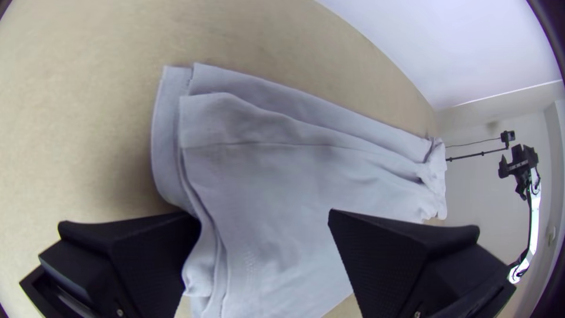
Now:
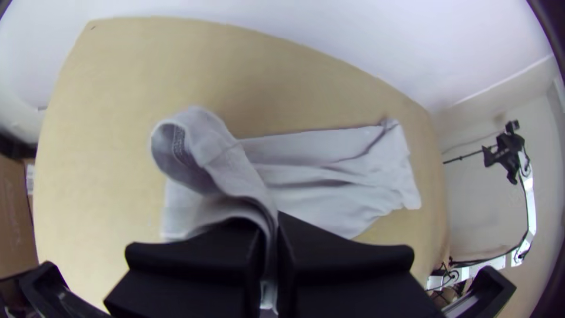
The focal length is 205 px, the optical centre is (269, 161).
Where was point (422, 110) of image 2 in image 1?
[429, 106]
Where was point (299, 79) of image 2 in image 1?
[315, 40]
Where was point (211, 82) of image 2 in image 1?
[159, 22]
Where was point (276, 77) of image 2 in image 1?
[281, 28]
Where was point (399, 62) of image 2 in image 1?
[422, 48]
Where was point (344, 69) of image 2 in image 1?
[366, 41]
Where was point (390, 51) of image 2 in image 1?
[418, 33]
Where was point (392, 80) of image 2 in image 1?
[407, 68]
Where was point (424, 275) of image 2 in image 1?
hidden
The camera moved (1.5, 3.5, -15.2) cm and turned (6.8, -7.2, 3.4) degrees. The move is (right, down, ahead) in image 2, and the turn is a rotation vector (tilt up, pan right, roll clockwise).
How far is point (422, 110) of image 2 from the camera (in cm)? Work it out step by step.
In image 1: (429, 106)
Lens distortion: too large to triangulate
Estimated depth: about 68.9 cm
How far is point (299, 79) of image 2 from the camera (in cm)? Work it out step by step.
In image 1: (315, 40)
Lens distortion: too large to triangulate
Estimated depth: about 35.9 cm
